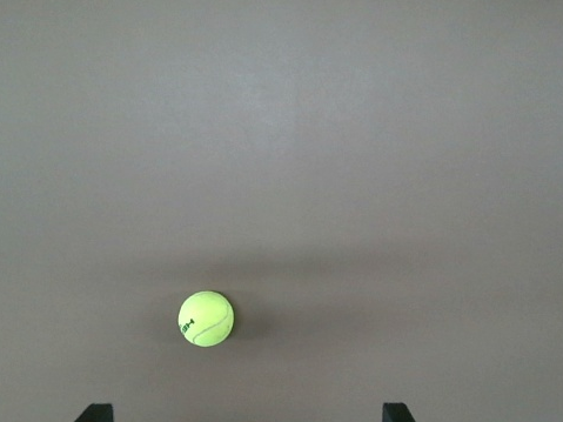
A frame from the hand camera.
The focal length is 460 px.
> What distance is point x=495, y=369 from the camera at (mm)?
Depth: 593 mm.
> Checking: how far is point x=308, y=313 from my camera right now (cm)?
Close to 58.3 cm.
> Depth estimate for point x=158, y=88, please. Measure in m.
Depth: 0.551 m.
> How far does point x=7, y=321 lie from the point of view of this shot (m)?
0.578 m from the camera.
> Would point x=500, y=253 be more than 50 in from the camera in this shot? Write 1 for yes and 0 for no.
0
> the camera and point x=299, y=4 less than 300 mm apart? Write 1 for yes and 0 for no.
0
